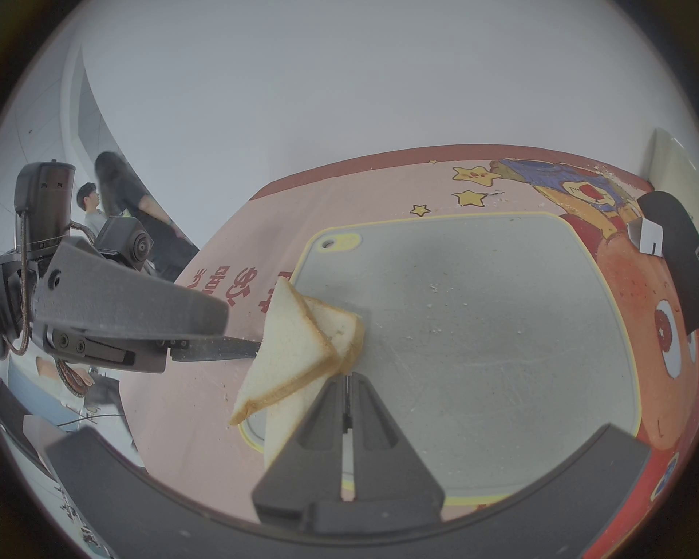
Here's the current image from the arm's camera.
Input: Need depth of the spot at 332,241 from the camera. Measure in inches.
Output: approx. 8 inches
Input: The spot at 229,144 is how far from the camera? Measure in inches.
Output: approx. 16 inches
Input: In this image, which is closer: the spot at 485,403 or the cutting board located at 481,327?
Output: the spot at 485,403
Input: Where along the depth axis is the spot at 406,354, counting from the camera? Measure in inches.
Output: approx. 4 inches
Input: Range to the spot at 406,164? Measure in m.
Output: approx. 0.28 metres
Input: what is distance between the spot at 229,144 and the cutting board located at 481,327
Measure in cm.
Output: approx. 68 centimetres
